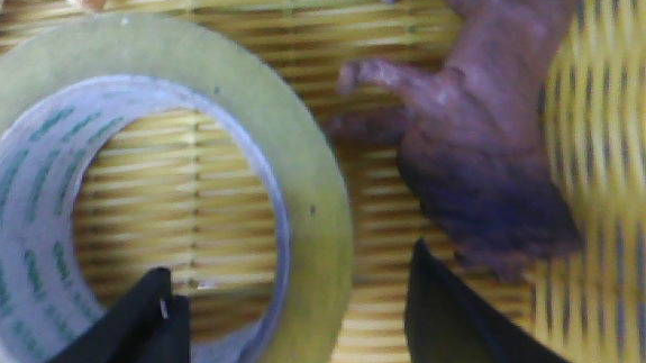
From the hand's current position, the tape at [8, 161] is to the left.
Measured along the approach axis, the fingertips are short of the tape at [8, 161] by 3.5 cm.
Viewed through the wrist-mounted camera, the tape at [8, 161] is displaced vertically from the gripper's boresight by 1.9 cm up.
